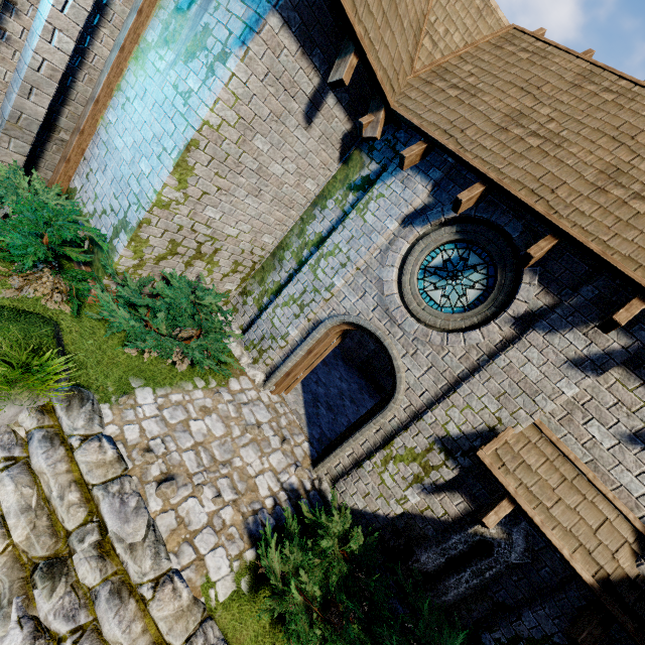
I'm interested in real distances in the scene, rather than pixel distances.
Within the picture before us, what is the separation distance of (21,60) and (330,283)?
6.24 metres

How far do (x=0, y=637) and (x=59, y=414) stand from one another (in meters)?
2.28

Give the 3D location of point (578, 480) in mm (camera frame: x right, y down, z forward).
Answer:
(3619, 2226, 4551)

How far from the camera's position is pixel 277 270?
763cm

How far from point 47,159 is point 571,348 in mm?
9931

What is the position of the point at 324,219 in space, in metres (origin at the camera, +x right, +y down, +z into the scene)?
(0.03, -2.27, 7.10)

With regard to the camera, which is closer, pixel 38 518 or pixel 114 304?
pixel 38 518

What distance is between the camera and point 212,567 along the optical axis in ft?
14.0

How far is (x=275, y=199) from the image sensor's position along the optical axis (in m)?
6.67

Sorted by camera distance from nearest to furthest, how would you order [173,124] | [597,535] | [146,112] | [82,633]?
[82,633] → [597,535] → [173,124] → [146,112]

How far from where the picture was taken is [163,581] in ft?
12.8

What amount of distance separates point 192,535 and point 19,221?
17.5 ft

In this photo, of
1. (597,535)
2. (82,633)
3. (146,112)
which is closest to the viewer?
(82,633)

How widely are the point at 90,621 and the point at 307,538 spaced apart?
2.79m

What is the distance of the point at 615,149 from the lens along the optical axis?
16.7ft

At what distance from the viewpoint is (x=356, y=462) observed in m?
6.18

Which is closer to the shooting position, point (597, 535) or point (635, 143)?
point (597, 535)

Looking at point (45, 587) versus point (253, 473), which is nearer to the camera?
point (45, 587)

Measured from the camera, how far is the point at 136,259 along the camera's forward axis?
5.82m

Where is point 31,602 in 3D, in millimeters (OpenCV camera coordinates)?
(-3134, 3015, 3477)

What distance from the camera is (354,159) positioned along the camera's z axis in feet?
22.4

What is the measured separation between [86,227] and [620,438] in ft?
28.5

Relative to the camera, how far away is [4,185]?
5418mm
